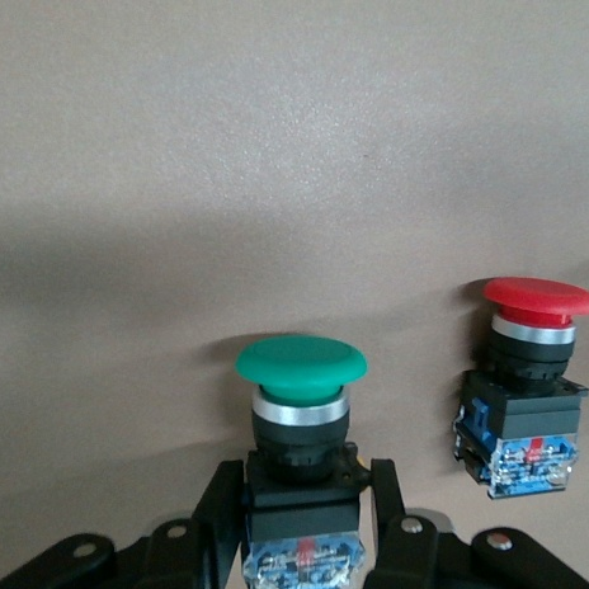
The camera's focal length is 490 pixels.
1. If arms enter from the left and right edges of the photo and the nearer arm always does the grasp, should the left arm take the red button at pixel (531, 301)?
No
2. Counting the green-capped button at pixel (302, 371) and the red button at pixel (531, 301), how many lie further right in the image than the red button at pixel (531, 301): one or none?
None
